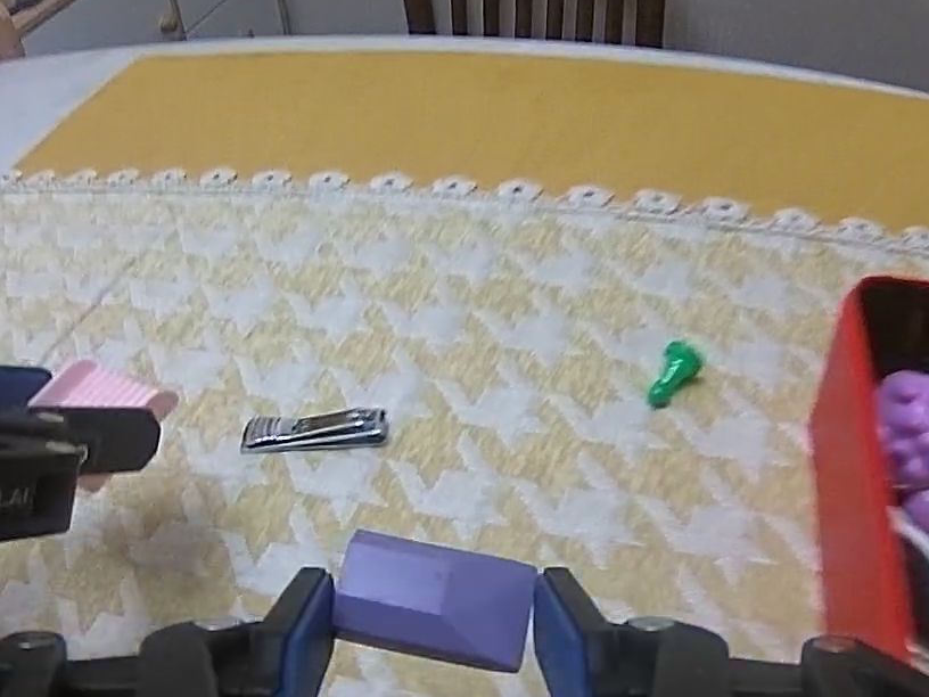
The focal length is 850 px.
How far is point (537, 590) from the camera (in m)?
0.137
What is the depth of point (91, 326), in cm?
39.3
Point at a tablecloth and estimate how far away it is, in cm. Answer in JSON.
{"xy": [457, 295], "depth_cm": 37.8}
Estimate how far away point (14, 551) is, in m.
0.299
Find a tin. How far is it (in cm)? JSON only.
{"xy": [866, 480], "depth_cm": 21.7}
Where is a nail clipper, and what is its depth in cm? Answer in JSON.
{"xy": [317, 428], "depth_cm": 32.3}
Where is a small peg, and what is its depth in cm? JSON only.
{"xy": [675, 371], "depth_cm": 31.8}
